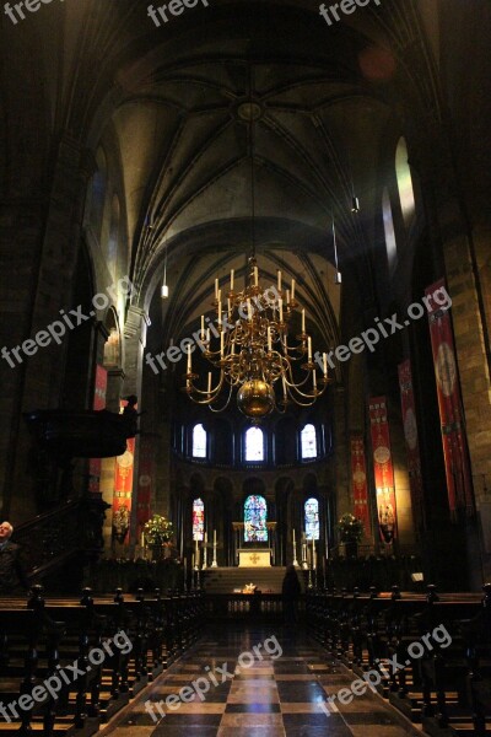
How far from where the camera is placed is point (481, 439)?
32.4 ft

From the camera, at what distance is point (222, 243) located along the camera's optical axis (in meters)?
22.4

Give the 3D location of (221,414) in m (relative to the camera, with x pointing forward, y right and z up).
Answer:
(35.34, -1.44, -2.77)

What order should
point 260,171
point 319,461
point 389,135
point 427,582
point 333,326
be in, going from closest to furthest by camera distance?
point 427,582, point 389,135, point 260,171, point 333,326, point 319,461

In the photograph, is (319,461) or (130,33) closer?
(130,33)

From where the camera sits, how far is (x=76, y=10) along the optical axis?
499 inches

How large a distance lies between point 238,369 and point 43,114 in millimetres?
7085

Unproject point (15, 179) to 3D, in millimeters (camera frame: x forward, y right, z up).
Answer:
(12500, -4891, 4004)

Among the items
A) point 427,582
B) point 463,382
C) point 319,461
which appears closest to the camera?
point 463,382

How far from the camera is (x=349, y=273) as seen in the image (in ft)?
67.4

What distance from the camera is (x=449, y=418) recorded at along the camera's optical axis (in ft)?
35.5

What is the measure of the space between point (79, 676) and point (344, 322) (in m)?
22.9

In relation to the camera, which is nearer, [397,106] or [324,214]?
[397,106]

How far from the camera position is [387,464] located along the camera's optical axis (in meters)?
17.6

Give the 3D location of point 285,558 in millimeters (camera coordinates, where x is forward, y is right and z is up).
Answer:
(32812, 2225, -10579)

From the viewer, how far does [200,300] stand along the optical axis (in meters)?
27.7

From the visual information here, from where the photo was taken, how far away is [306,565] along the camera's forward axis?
25.8 m

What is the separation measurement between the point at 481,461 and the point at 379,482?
8.13 m

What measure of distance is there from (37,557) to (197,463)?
2406cm

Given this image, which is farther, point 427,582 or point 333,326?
point 333,326

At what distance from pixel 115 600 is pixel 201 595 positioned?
11.7m

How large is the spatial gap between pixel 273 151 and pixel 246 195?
228 centimetres

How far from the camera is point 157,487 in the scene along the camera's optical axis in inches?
1077
